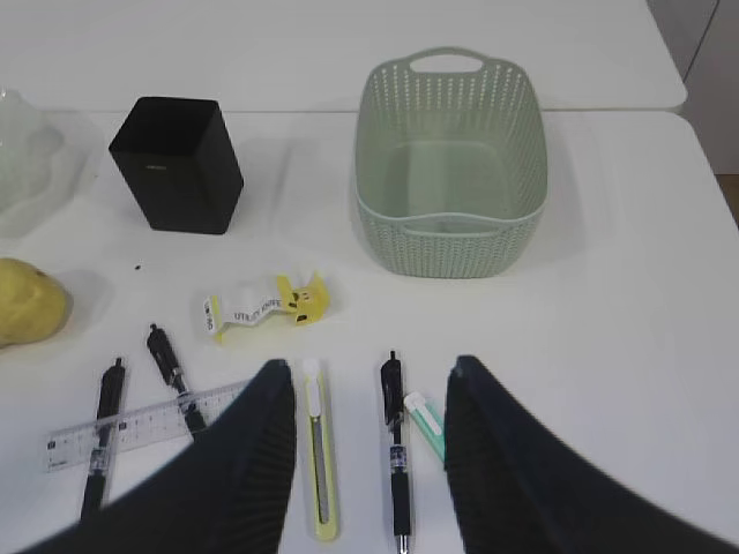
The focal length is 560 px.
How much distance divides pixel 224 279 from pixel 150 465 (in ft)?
0.535

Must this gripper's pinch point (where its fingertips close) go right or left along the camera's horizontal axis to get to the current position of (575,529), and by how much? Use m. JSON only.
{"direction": "right", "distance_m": 0.024}

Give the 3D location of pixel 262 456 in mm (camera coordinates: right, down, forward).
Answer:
(-17, 31, 89)

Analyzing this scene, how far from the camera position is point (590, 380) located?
0.426 m

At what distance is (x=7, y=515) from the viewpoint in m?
0.388

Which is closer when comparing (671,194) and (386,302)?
(386,302)

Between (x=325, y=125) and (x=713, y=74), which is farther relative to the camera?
(x=713, y=74)

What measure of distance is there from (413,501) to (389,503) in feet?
0.053

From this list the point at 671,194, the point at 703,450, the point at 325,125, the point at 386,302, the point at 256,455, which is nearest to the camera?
the point at 256,455

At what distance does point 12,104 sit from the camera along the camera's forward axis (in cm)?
60.5

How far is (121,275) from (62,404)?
4.83 inches

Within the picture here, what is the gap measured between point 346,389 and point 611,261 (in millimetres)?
252

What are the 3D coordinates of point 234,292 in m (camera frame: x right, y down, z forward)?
(-0.110, 0.030, 0.457)

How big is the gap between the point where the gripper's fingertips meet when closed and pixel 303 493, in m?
0.302

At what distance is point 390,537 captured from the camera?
368mm

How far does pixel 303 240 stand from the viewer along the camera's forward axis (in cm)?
52.6

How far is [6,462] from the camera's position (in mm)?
411

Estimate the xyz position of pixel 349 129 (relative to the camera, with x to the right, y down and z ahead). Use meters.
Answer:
(-0.024, -0.137, 0.616)

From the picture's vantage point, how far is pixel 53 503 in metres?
0.392

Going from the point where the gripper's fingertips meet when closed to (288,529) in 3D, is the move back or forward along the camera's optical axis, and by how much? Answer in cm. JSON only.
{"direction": "forward", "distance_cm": 25.4}

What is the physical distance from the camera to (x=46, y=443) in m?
0.416

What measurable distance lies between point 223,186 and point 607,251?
0.348 metres

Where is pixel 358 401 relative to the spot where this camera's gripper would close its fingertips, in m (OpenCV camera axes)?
(-0.008, 0.084, 0.305)

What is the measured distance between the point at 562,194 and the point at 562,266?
8.7 centimetres

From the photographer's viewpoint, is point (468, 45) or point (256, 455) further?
point (468, 45)

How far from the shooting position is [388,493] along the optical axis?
38.5 centimetres

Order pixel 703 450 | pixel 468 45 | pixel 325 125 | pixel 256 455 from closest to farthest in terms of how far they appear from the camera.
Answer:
pixel 256 455
pixel 703 450
pixel 325 125
pixel 468 45
